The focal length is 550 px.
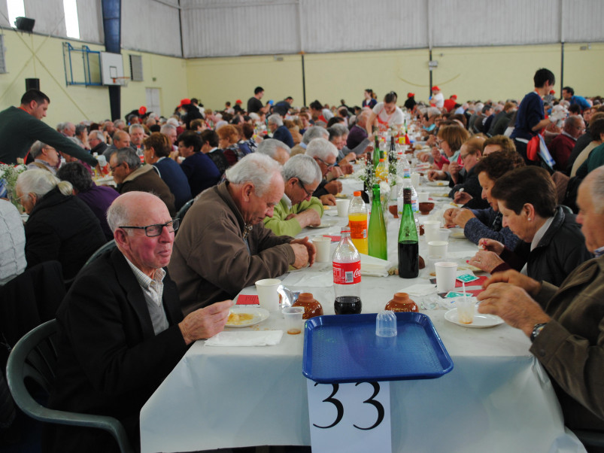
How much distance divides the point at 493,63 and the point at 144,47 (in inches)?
427

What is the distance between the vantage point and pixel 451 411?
4.80 ft

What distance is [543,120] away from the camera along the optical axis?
5930 millimetres

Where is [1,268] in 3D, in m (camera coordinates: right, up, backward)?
(-1.46, -0.20, -2.71)

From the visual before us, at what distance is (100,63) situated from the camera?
522 inches

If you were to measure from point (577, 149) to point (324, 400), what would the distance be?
5.34 meters

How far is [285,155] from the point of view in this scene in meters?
4.63

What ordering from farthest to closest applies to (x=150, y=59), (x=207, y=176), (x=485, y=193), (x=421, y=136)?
1. (x=150, y=59)
2. (x=421, y=136)
3. (x=207, y=176)
4. (x=485, y=193)

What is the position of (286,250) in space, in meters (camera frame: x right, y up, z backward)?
(-0.06, -0.10, -2.35)

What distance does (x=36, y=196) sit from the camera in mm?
3395

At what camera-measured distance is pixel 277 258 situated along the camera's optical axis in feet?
7.53

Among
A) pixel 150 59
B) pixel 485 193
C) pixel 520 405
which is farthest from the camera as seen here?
pixel 150 59

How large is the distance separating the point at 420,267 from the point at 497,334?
0.72m

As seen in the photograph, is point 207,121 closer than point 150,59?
Yes

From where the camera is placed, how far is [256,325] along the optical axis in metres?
1.76

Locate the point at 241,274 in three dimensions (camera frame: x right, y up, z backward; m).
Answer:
(-0.24, -0.19, -2.16)

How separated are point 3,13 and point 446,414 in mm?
11389

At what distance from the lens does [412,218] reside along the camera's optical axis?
7.67 feet

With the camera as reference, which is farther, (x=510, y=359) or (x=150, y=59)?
(x=150, y=59)

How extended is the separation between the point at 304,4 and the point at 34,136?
14.2 m

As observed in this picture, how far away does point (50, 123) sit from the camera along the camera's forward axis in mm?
11758

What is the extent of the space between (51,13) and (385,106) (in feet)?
24.3

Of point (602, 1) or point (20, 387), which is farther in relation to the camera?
point (602, 1)
